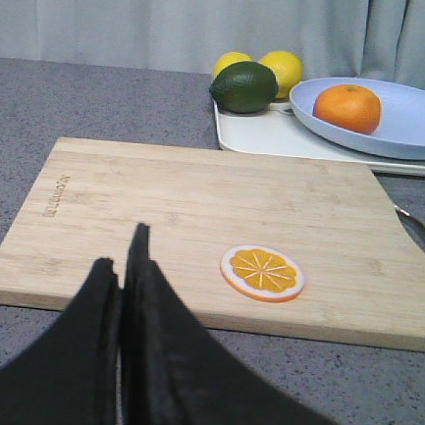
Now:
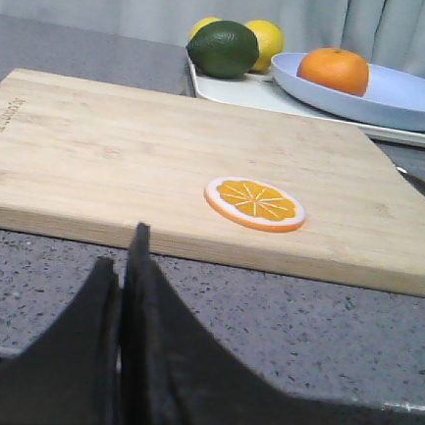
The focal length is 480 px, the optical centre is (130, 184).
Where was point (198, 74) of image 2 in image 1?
[222, 112]
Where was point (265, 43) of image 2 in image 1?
[284, 76]
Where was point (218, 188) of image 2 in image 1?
[231, 261]
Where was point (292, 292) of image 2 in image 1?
[292, 354]
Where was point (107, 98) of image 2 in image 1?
[138, 163]
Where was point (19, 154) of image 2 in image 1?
[69, 240]
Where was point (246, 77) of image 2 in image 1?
[268, 107]
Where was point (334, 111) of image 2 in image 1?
[349, 145]
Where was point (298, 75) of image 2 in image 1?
[314, 114]
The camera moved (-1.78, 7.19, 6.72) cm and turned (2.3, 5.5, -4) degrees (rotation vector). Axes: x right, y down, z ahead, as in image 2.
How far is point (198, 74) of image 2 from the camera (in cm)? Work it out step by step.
Match in image 1: (222, 112)
Lens distortion: small
Without the rotation = (222, 112) rotated by (-2.3, -5.5, 4) degrees = (179, 137)
Shift in y = 137 - 74 = 63 px
Pixels from centre = 137 - 184 = -47 px
Depth = (focal length * move down - pixels from centre * move ahead) / shift = (480 * 7.19 - (-47) * 6.72) / 63 = (3451.2 - (-315.84)) / 63 = 3767.04 / 63 = 59.8 cm
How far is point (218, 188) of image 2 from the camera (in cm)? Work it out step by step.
Match in image 1: (231, 261)
Lens distortion: small
Without the rotation = (231, 261) rotated by (-2.3, -5.5, 4) degrees = (178, 285)
Shift in y = 285 - 188 = 97 px
Pixels from centre = 285 - 184 = 101 px
Depth = (focal length * move down - pixels from centre * move ahead) / shift = (480 * 7.19 - 101 * 6.72) / 97 = (3451.2 - 678.72) / 97 = 2772.48 / 97 = 28.6 cm
